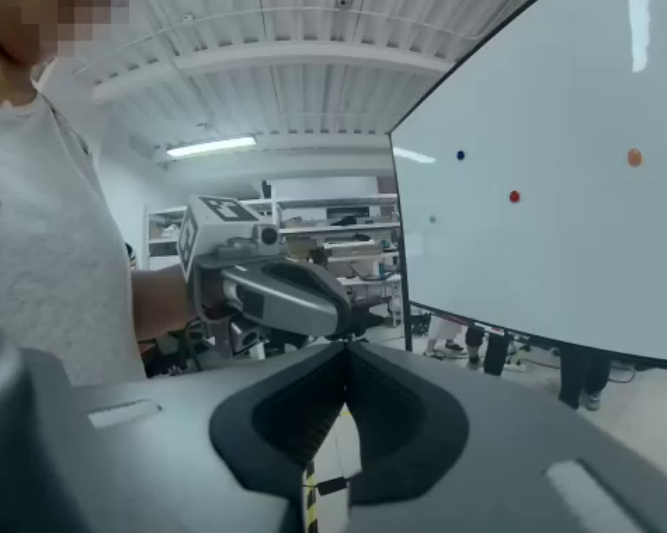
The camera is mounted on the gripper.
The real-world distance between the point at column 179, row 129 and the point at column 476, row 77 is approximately 3.25 meters.
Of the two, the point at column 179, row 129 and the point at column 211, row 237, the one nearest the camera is the point at column 211, row 237.
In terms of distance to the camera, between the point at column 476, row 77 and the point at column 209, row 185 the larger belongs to the point at column 209, row 185.
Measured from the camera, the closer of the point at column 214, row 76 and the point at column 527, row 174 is the point at column 527, row 174.
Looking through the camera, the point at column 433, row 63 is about 1.37 meters away.
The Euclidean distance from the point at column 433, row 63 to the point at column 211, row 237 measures 2.50 meters.
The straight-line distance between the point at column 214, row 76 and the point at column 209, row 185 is 2.01 meters.
